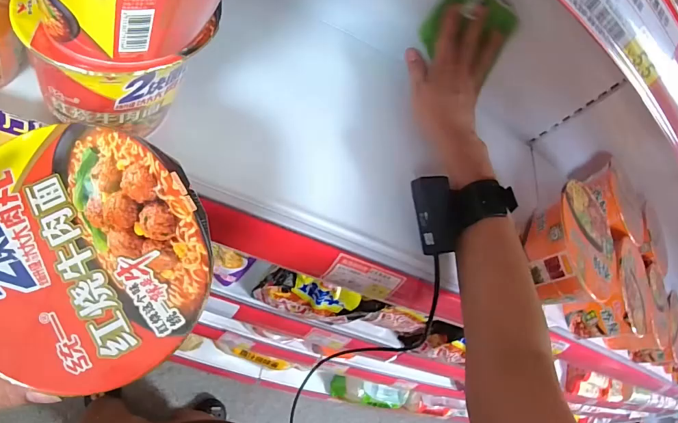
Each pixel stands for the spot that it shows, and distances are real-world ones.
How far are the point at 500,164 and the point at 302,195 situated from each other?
0.945ft

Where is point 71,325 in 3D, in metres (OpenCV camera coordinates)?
(-0.114, 0.051, 0.151)

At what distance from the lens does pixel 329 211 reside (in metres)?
0.370

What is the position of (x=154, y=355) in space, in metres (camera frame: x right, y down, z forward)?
(-0.079, 0.064, 0.165)

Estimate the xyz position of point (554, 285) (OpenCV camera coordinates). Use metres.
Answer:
(0.235, 0.074, 0.403)

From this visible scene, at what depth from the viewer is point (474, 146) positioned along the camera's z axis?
0.405 meters

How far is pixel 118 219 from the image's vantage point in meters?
0.182

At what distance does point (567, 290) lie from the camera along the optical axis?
393 mm

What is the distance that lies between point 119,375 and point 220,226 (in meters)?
0.193

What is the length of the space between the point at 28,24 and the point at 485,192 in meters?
0.389

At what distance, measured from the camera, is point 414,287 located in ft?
1.429

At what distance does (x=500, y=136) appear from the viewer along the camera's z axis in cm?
51.2

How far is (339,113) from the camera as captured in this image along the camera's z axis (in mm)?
425

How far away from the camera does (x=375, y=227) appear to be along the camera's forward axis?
15.11 inches

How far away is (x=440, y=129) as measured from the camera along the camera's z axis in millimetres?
415
